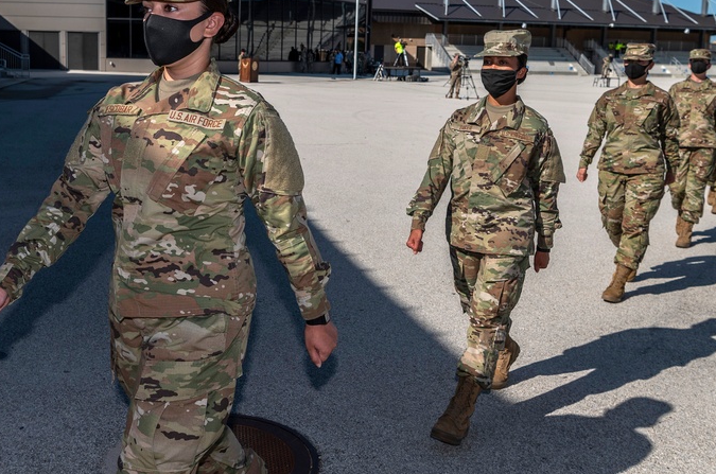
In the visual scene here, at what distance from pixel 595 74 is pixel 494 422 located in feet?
206

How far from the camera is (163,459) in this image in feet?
8.75

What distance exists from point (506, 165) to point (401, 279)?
9.50 feet

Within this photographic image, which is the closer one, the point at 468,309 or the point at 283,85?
the point at 468,309

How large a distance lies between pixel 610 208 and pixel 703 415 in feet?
9.04

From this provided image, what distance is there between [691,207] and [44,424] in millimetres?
6956

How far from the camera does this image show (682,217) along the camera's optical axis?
29.2ft

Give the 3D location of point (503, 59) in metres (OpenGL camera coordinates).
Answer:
(0.79, 0.96, -4.58)

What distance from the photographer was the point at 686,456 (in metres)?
4.24

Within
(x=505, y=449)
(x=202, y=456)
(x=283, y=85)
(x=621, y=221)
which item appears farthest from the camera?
(x=283, y=85)

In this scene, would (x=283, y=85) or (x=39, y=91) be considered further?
(x=283, y=85)

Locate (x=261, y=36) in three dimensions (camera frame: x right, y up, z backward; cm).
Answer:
(-608, 1263, -5298)

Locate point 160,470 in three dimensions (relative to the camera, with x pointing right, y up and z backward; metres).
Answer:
(-0.61, -0.72, -2.66)

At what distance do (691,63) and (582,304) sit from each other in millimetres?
4457

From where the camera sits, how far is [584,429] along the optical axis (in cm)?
449

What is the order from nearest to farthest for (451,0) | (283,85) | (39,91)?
(39,91) → (283,85) → (451,0)

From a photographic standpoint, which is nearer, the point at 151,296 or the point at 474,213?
the point at 151,296

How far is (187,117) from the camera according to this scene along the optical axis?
2.76m

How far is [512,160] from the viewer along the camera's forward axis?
4.48 m

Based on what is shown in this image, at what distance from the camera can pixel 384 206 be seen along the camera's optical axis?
1040 centimetres

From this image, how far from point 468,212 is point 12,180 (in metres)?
8.05

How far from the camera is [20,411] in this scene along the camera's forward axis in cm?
436

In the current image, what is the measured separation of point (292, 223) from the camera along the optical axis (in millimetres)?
2759
